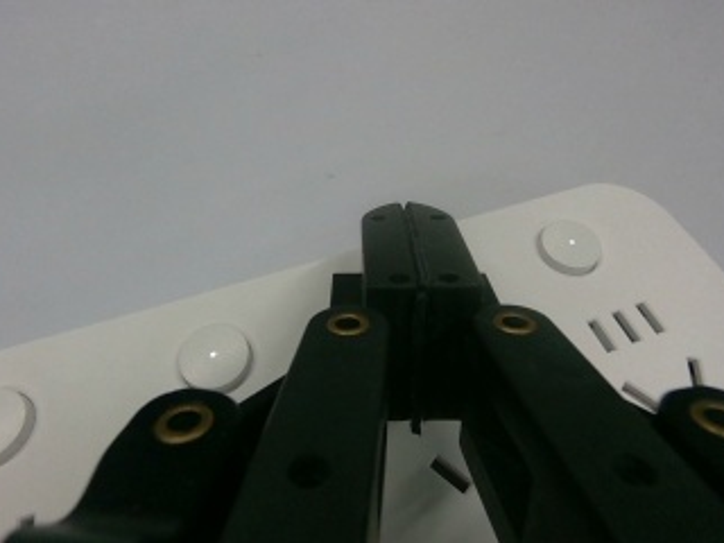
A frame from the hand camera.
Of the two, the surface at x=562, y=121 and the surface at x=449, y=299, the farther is the surface at x=562, y=121.
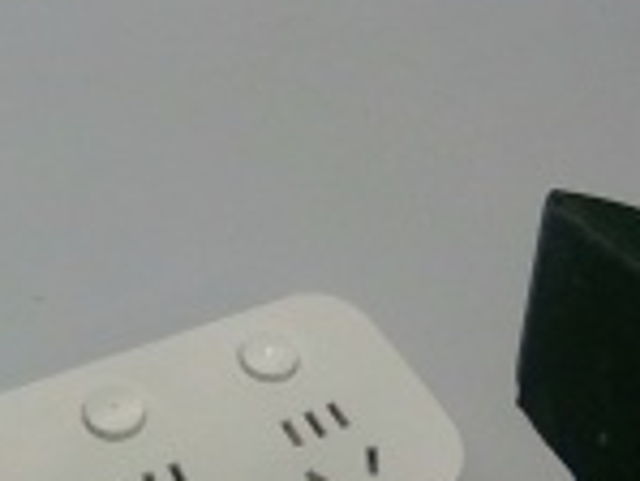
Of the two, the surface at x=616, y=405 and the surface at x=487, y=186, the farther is the surface at x=487, y=186.
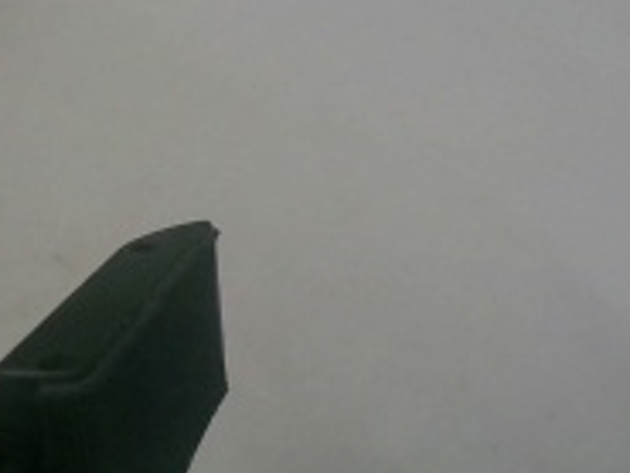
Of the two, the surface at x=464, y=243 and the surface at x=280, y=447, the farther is the surface at x=464, y=243.
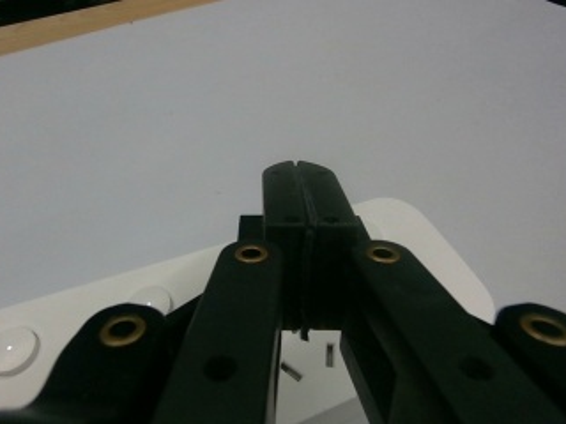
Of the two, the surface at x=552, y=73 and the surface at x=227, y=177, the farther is the surface at x=552, y=73.
